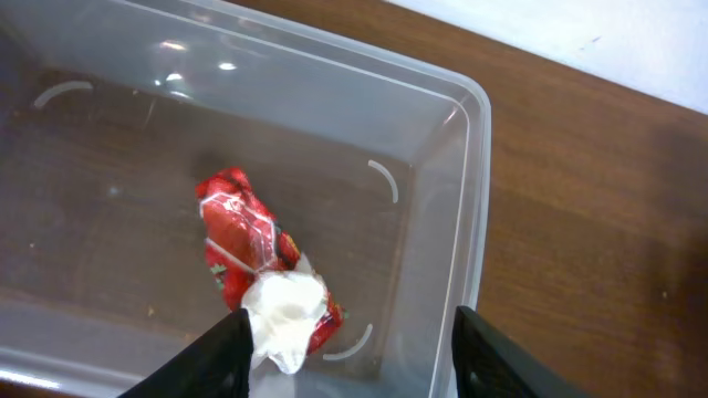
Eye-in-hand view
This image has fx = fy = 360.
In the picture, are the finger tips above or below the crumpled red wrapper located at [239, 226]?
below

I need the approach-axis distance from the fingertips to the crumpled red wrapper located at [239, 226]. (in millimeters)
approximately 107 mm

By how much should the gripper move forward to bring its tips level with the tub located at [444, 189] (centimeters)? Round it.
approximately 12 cm

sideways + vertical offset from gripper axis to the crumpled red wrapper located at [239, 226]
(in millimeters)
left 65 mm / down 32 mm

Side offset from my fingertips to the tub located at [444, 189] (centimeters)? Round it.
right 5 cm

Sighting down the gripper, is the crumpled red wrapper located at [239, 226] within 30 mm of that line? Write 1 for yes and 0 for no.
0

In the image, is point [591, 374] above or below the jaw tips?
below

